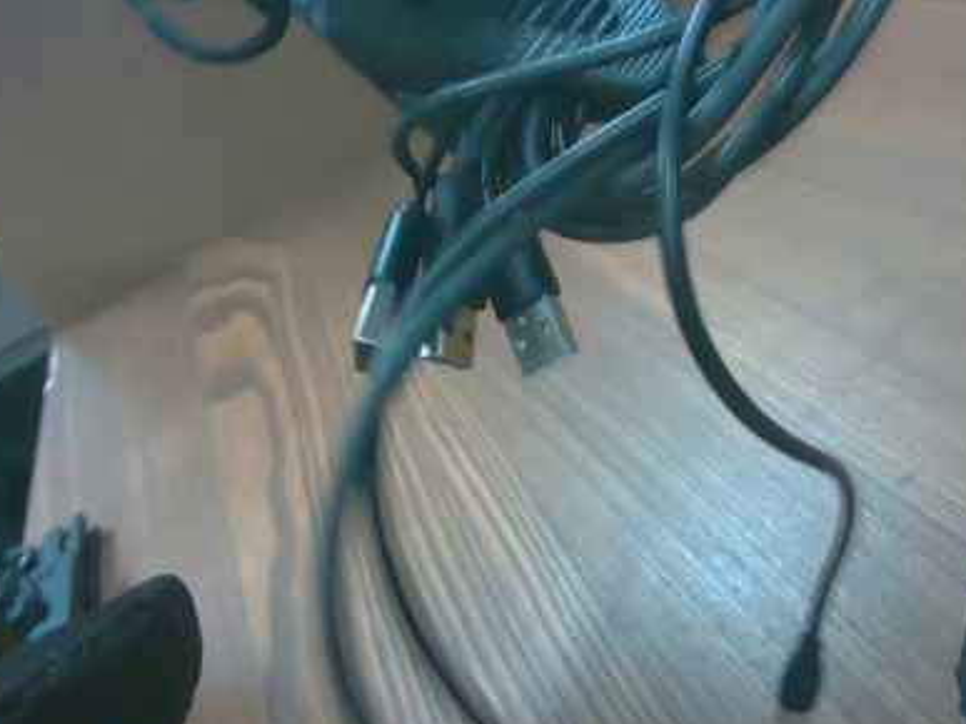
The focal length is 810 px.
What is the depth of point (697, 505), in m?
0.354
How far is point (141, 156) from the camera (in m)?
0.771
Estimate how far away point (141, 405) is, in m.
0.625
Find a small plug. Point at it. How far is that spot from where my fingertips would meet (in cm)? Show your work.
Where the fingertips would meet: pixel (591, 622), depth ≈ 9.5 cm
Small plug: pixel (527, 303), depth ≈ 15.3 cm
Forward = object depth - fingertip depth = 15.3 - 9.5 = 5.8 cm
Right of the fingertips ≈ -1.2 cm
Down from the fingertips ≈ -3.9 cm
Straight-line distance = sqrt(forward^2 + right^2 + down^2) = sqrt(5.8^2 + (-1.2)^2 + (-3.9)^2) = 7.1 cm
